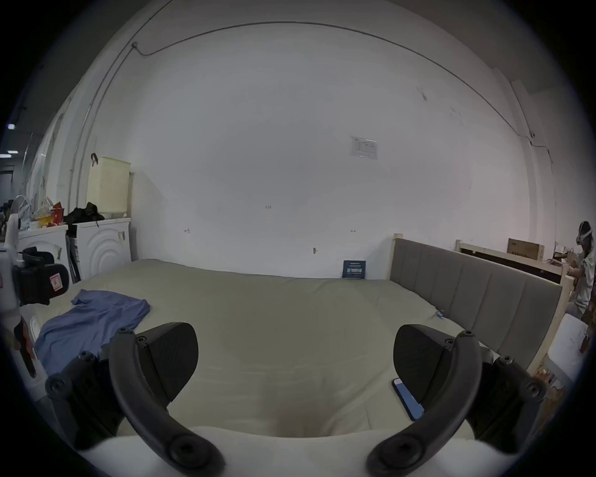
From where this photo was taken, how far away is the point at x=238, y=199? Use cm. 117.4 centimetres
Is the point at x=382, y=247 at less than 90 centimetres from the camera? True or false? false
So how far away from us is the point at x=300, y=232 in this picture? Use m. 1.220 metres
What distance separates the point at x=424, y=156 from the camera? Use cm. 117.5 centimetres
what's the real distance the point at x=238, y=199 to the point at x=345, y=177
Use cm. 77.9 centimetres
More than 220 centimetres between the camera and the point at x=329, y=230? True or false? false
